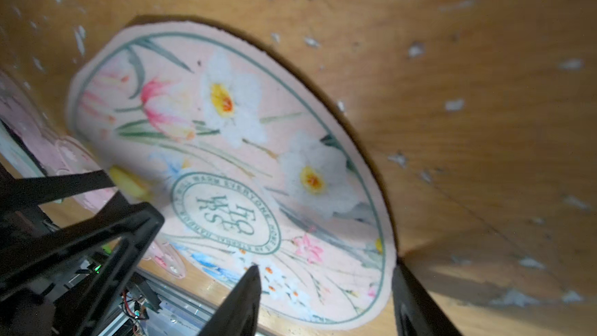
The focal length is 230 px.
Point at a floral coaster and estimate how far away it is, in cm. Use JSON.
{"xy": [237, 155], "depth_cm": 10.2}
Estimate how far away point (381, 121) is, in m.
0.07
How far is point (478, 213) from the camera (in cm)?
6.7
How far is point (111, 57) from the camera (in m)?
0.11
